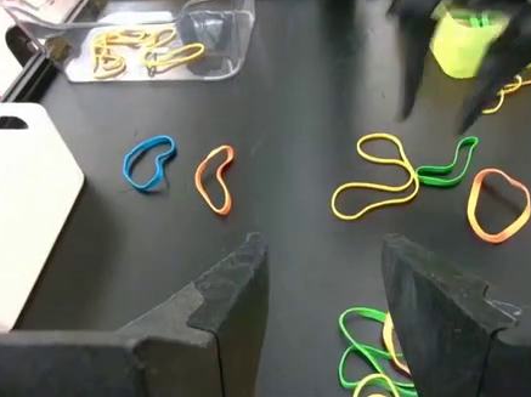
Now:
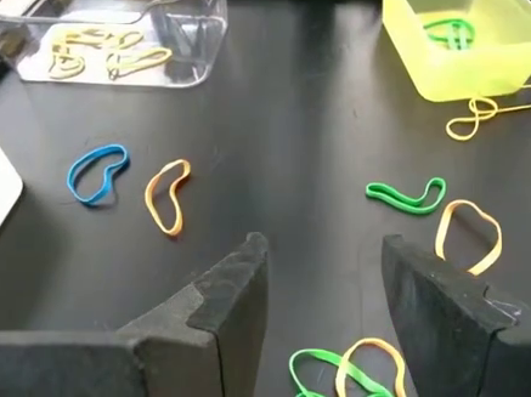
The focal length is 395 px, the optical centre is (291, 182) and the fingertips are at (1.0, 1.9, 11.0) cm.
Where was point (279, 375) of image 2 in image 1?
[327, 335]
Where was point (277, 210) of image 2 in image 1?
[312, 187]
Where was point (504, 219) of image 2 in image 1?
out of view
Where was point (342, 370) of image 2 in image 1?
[387, 326]
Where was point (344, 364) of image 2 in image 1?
[388, 321]
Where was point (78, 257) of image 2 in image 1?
[136, 241]
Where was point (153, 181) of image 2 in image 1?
[201, 166]
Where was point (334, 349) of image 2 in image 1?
[378, 308]
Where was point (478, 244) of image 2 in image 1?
[507, 210]
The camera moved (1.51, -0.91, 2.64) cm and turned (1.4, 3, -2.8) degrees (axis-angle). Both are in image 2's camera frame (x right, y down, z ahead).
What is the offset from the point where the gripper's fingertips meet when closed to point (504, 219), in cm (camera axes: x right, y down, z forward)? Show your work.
In image 1: out of view, so can't triangulate
Estimated depth ≈ 31.7 cm
Right of the camera ≈ 17.3 cm
Down from the camera ≈ 3.0 cm
Offset = (right, down, depth) - fingertips = (17.3, 3.0, 31.7) - (1.0, 1.9, 11.0) = (16.3, 1.1, 20.7) cm
Between the fingers? no
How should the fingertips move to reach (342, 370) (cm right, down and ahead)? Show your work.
In image 1: (387, 326)
Lens distortion: small
Corrected for the turn = (387, 326) rotated by (-1.4, -3, 2.8) degrees = (359, 339)
Parallax in y = 339 - 370 = -31 px
Pixels from centre = 339 - 182 = 157 px
Depth = (focal length × move down - pixels from centre × move ahead) / parallax = (395 × (-0.91) - 157 × 2.64) / (-31) = (-359.45 - 414.48) / (-31) = -773.93 / (-31) = 25.0 cm
Right of the camera ≈ 3.2 cm
Down from the camera ≈ 12.0 cm
Offset = (right, down, depth) - fingertips = (3.2, 12.0, 25.0) - (1.0, 1.9, 11.0) = (2.2, 10.1, 14.0) cm
Between the fingers? no
